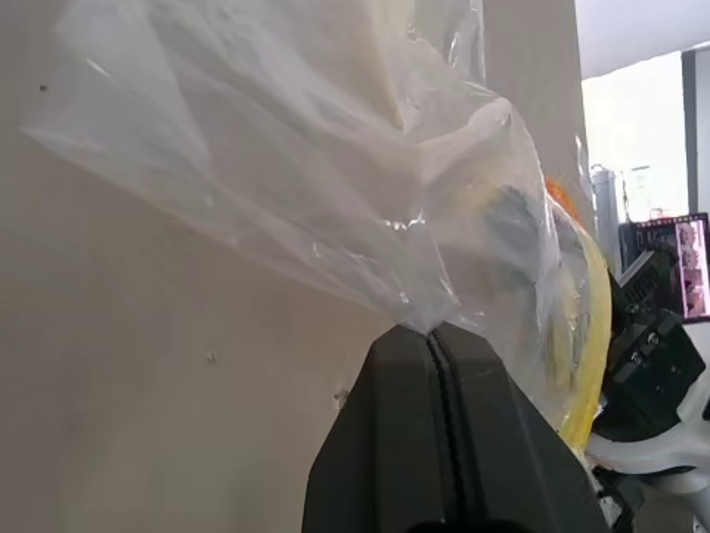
The picture puts the spot at column 350, row 402 at a depth of 7.3 cm.
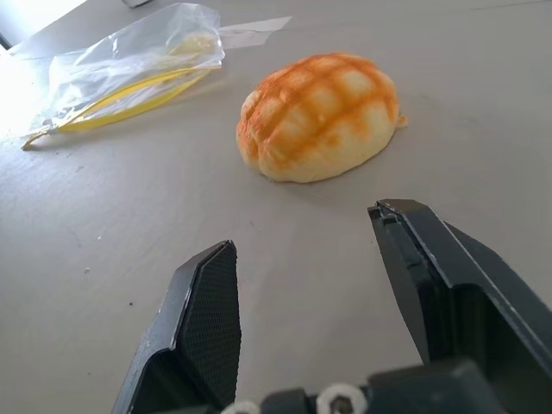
The picture puts the spot at column 167, row 232 at a depth of 18.8 cm.
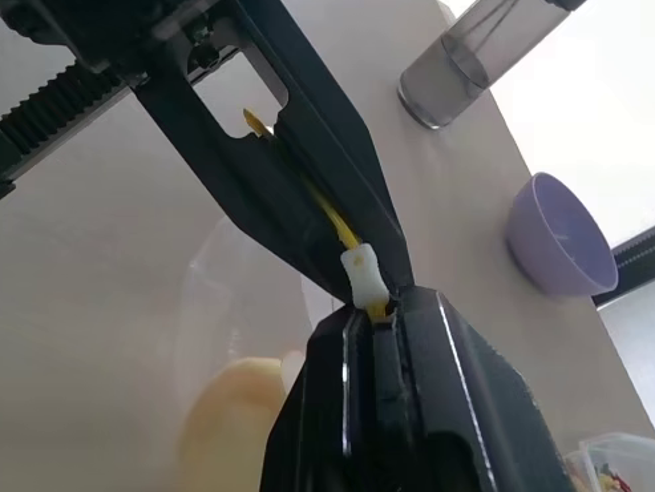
The picture puts the spot at column 488, row 83 at a depth of 49.6 cm.
